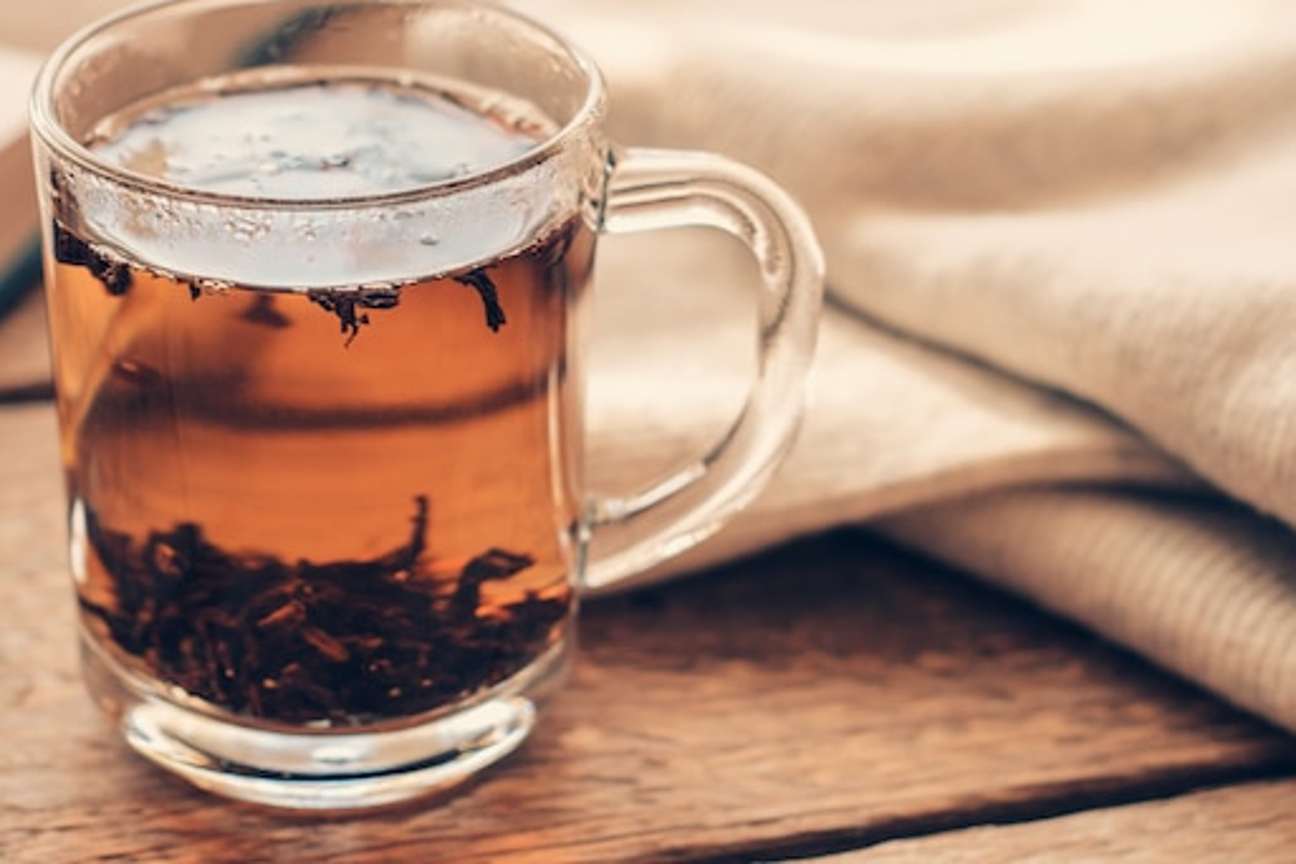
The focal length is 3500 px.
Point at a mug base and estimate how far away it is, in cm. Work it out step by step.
Position in the image: (322, 751)
Edges: (125, 736), (514, 746)
Size in the image = sqrt((514 - 125)**2 + (746 - 736)**2) = 389 px
True size ~ 5.4 cm
Depth = focal length * true size / size in the image = 3500 * 5.4 / 389 = 48.6 cm
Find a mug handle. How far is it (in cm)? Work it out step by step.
Position in the image: (774, 367)
Edges: (678, 554), (744, 165)
Size in the image = sqrt((744 - 678)**2 + (554 - 165)**2) = 395 px
True size ~ 5.5 cm
Depth = focal length * true size / size in the image = 3500 * 5.5 / 395 = 48.7 cm
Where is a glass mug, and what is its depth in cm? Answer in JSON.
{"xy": [357, 372], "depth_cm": 45.5}
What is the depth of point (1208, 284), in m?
0.522
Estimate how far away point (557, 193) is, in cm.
46.6
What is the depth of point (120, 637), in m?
0.489
